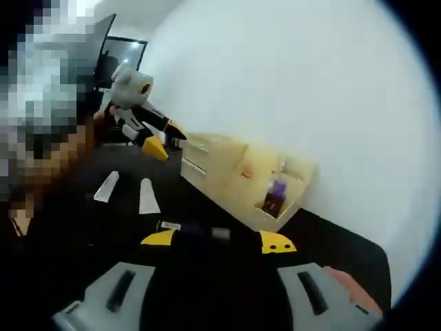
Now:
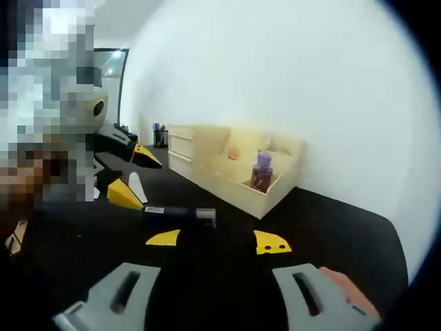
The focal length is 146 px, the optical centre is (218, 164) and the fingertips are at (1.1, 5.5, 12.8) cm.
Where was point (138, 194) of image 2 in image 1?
[150, 203]
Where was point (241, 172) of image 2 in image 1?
[254, 192]
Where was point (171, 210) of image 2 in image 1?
[187, 227]
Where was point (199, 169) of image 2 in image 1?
[212, 183]
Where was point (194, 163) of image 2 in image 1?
[208, 176]
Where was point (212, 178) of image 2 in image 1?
[225, 194]
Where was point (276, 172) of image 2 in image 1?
[288, 199]
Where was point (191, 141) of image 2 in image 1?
[208, 154]
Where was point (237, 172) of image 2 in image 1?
[250, 191]
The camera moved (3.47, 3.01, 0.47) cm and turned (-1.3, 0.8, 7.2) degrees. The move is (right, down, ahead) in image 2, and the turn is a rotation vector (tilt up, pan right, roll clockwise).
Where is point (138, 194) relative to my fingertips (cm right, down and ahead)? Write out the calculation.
Same point in image 1: (150, 203)
Lens distortion: too large to triangulate
Depth ≈ 27.4 cm
Right of the camera ≈ -17.4 cm
Down from the camera ≈ 6.5 cm
From the fingertips = (right, down, depth) - fingertips = (-17.4, 6.5, 27.4) - (1.1, 5.5, 12.8) = (-18.5, 1.0, 14.6) cm
Between the fingers? no
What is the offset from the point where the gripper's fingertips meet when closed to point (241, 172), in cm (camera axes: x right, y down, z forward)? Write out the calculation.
Same point in image 1: (254, 192)
Lens distortion: small
Corrected for the turn = (254, 192) rotated by (1.3, -0.8, -7.2) degrees = (255, 184)
Disparity in x = 255 - 241 = 14 px
Pixels from centre = 255 - 218 = 37 px
Depth = (focal length · move right - pixels from centre · move ahead) / disparity = (146 · 3.47 - 37 · 0.47) / 14 = (506.62 - 17.39) / 14 = 489.23 / 14 = 34.9 cm
Right of the camera = (x - centre x) · depth / focal length = (241 - 218) · 34.9 / 146 = 5.5 cm
Down from the camera = (y - centre y) · depth / focal length = (172 - 164) · 34.9 / 146 = 1.9 cm
From the fingertips = (right, down, depth) - fingertips = (5.5, 1.9, 34.9) - (1.1, 5.5, 12.8) = (4.4, -3.6, 22.1) cm
Between the fingers? no
